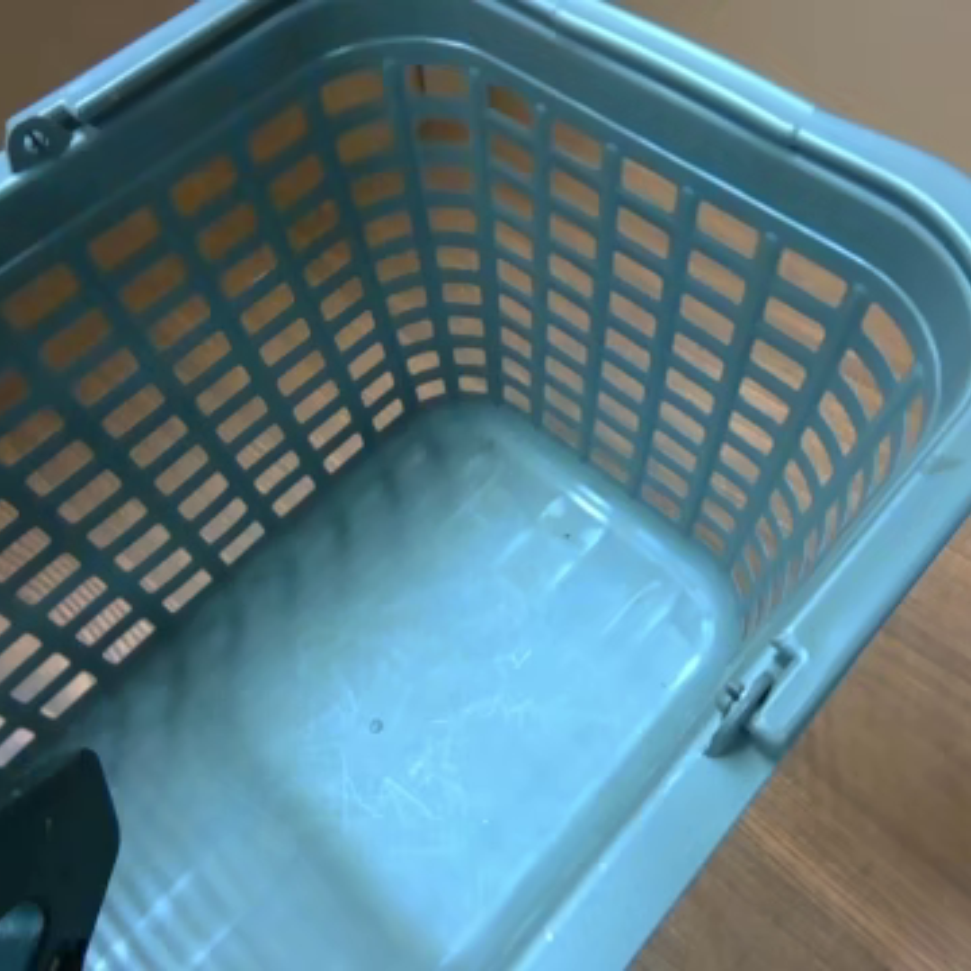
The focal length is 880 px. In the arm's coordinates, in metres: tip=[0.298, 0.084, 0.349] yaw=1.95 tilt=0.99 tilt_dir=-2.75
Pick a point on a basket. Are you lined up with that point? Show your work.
Basket: pixel (368, 454)
Where the gripper would land if lowered vertically: (562, 887)
Gap right in the picture ≈ -0.115 m
Gap up in the picture ≈ 0.251 m
Picture right, in the arm's axes = (cos(yaw), sin(yaw)) = (cos(1.95), sin(1.95)) = (-0.370, 0.929)
Picture up, in the arm's axes = (-sin(yaw), cos(yaw)) = (-0.929, -0.370)
Move = gap right · picture right + gap up · picture up = -0.115 · (-0.370, 0.929) + 0.251 · (-0.929, -0.370) = (-0.191, -0.200) m
Goal = tip + move = (0.298, 0.084) + (-0.191, -0.200) = (0.107, -0.116) m
Distance to move = √((-0.191)² + (-0.200)²) = 0.277 m
Lined up (within 0.02 m)? 0.277 ≥ 0.02, so no
